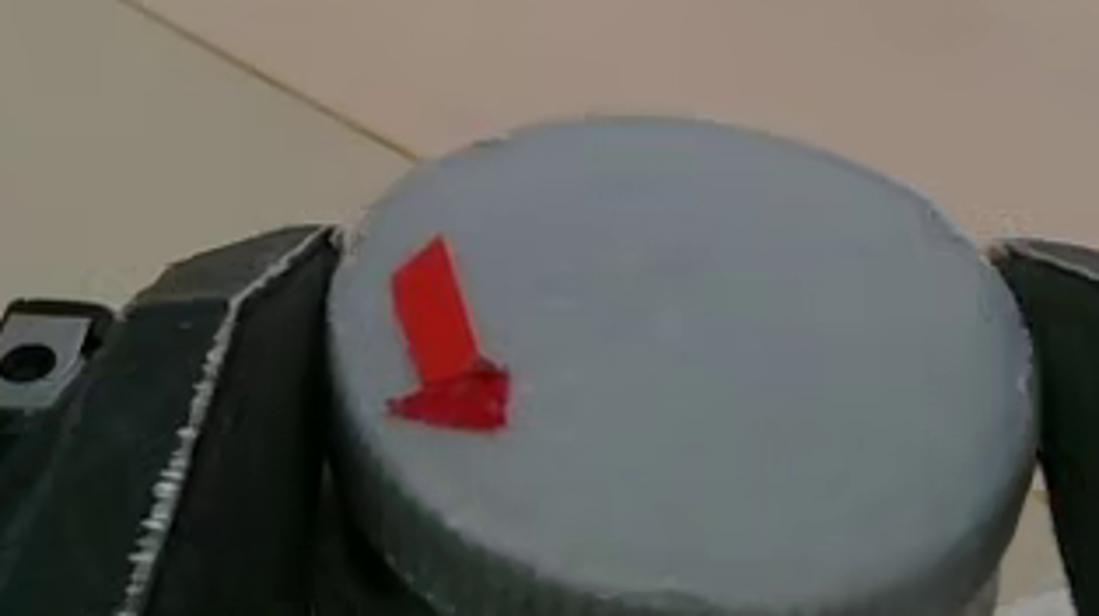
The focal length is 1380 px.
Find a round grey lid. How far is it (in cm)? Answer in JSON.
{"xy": [691, 330], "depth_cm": 8.7}
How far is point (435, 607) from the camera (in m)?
0.076
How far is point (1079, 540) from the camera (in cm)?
8.5
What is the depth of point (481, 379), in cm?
8.2
